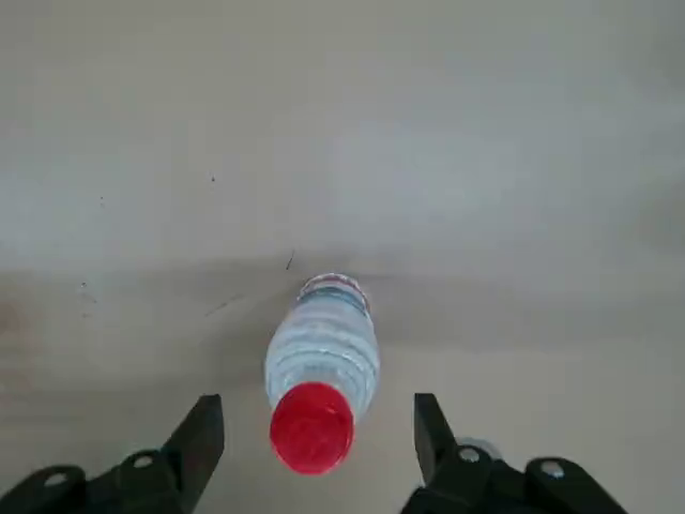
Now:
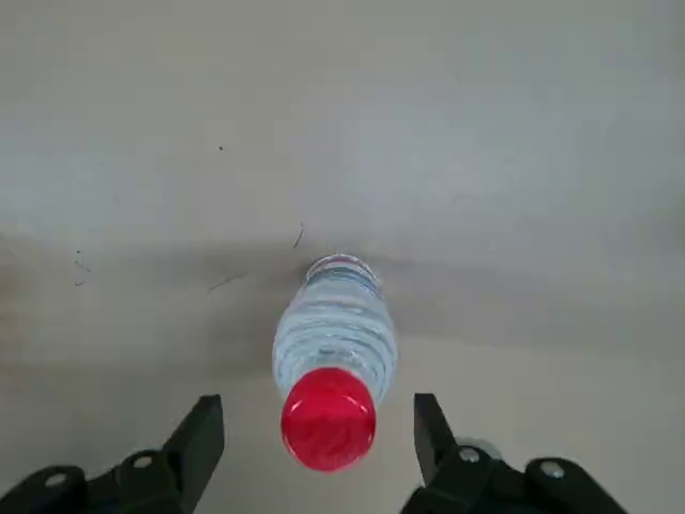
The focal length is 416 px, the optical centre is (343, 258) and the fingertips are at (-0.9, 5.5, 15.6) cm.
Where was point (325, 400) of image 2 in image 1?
[308, 411]
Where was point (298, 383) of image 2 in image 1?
[284, 396]
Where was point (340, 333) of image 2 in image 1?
[324, 350]
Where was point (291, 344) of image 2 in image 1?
[280, 360]
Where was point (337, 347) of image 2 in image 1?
[321, 363]
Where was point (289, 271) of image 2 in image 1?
[283, 290]
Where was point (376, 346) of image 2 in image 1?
[357, 361]
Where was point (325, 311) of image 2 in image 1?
[311, 329]
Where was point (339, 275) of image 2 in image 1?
[326, 295]
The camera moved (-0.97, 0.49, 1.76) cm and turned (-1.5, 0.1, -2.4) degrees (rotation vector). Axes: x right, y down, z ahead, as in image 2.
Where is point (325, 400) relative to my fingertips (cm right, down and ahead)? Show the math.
In image 1: (308, 411)
Lens distortion: small
Corrected for the turn = (308, 411) rotated by (1.5, -0.1, 2.4) degrees = (301, 397)
Disparity in x = 301 - 325 = -24 px
Pixels from centre = 301 - 343 = -42 px
Depth = (focal length · move right - pixels from centre · move ahead) / disparity = (416 · (-0.97) - (-42) · 1.76) / (-24) = (-403.52 - (-73.92)) / (-24) = -329.6 / (-24) = 13.7 cm
Right of the camera = (x - centre x) · depth / focal length = (325 - 343) · 13.7 / 416 = -0.6 cm
Down from the camera = (y - centre y) · depth / focal length = (400 - 258) · 13.7 / 416 = 4.7 cm
From the fingertips = (right, down, depth) - fingertips = (-0.6, 4.7, 13.7) - (-0.9, 5.5, 15.6) = (0.3, -0.8, -1.9) cm
Would closing now pinch that exact spot? yes
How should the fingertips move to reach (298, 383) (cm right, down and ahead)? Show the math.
In image 1: (284, 396)
Lens distortion: small
Corrected for the turn = (284, 396) rotated by (1.5, -0.1, 2.4) degrees = (278, 381)
Disparity in x = 278 - 298 = -20 px
Pixels from centre = 278 - 343 = -65 px
Depth = (focal length · move right - pixels from centre · move ahead) / disparity = (416 · (-0.97) - (-65) · 1.76) / (-20) = (-403.52 - (-114.4)) / (-20) = -289.12 / (-20) = 14.5 cm
Right of the camera = (x - centre x) · depth / focal length = (298 - 343) · 14.5 / 416 = -1.6 cm
Down from the camera = (y - centre y) · depth / focal length = (383 - 258) · 14.5 / 416 = 4.4 cm
From the fingertips = (right, down, depth) - fingertips = (-1.6, 4.4, 14.5) - (-0.9, 5.5, 15.6) = (-0.7, -1.1, -1.1) cm
Would closing now pinch that exact spot? maybe
